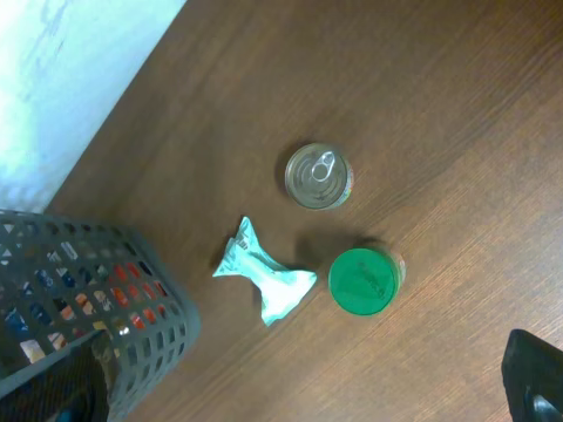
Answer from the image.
Depth of the spot at (547, 363) from the viewer, in cm? Number only. -> 7.3
Depth of the spot at (524, 104) from the viewer, in cm? Number only. -> 37.1
Depth of the spot at (215, 96) from the viewer, in cm? Number only. -> 52.6
Depth of the spot at (20, 232) from the viewer, in cm? Number only. -> 42.0
Depth of the spot at (26, 178) from the viewer, in cm? Number only. -> 58.9
Depth of the spot at (324, 342) from the viewer, in cm? Number only. -> 46.4
Could you tell me how far apart the spot at (20, 232) and the spot at (547, 363) really are, in cm? Number only. -> 47.7
For this image, determine the depth of the spot at (126, 267). Measure in cm. Number only. -> 49.7
